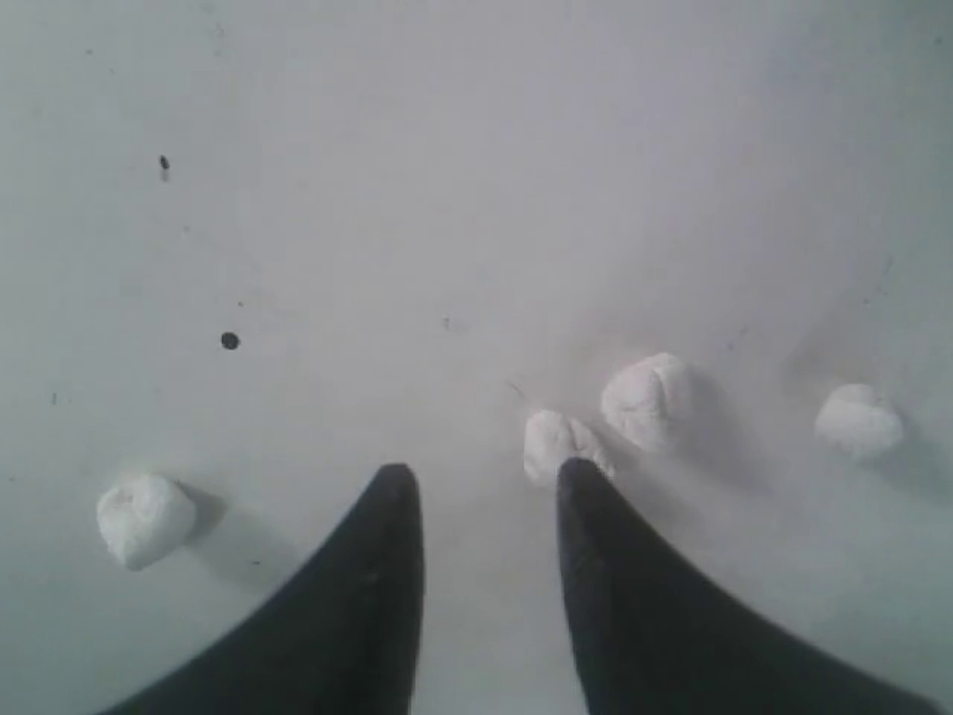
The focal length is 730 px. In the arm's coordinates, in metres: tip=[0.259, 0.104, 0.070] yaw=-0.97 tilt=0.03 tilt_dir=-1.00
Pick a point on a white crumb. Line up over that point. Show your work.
White crumb: at (554, 443)
Where the gripper would land: (470, 373)
Offset right in the picture ≈ 0.021 m
Offset up in the picture ≈ -0.018 m
Picture right, in the arm's axes = (cos(yaw), sin(yaw)) = (cos(-0.97), sin(-0.97)) = (0.565, -0.825)
Picture up, in the arm's axes = (-sin(yaw), cos(yaw)) = (0.825, 0.565)
Move = offset right × picture right + offset up × picture up = 0.021 × (0.565, -0.825) + (-0.018) × (0.825, 0.565) = (-0.003, -0.027) m
Goal = tip + move = (0.259, 0.104) + (-0.003, -0.027) = (0.256, 0.077) m
Distance to move = √((-0.003)² + (-0.027)²) = 0.027 m
Already lined up (within 0.02 m)? 0.027 ≥ 0.02, so no
